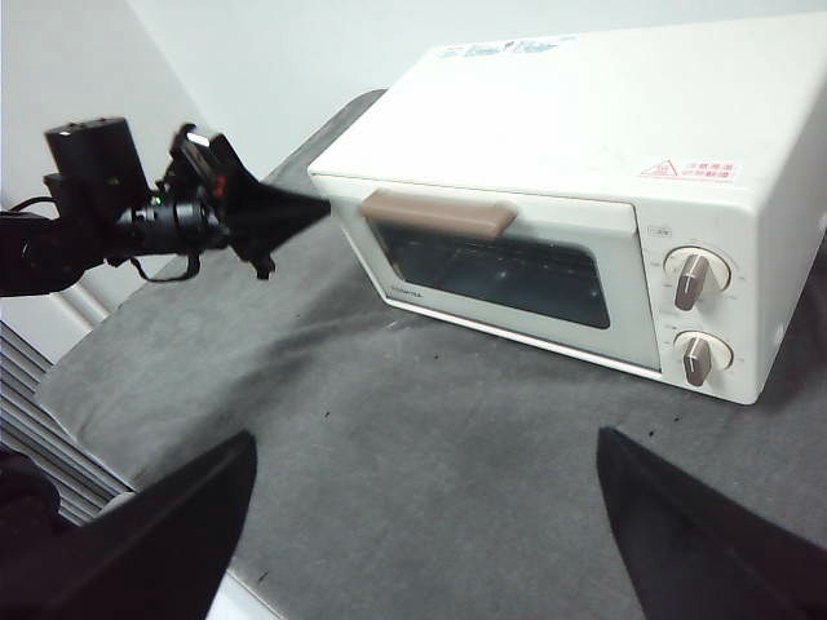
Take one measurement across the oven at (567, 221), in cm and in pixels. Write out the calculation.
Real size ≈ 27.7 cm
Edge pixels: (567, 36), (567, 354)
Apparent size = 354 - 36 = 318 px
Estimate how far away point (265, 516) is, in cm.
52.8
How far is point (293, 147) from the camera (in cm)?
133.3
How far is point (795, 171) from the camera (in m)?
0.34
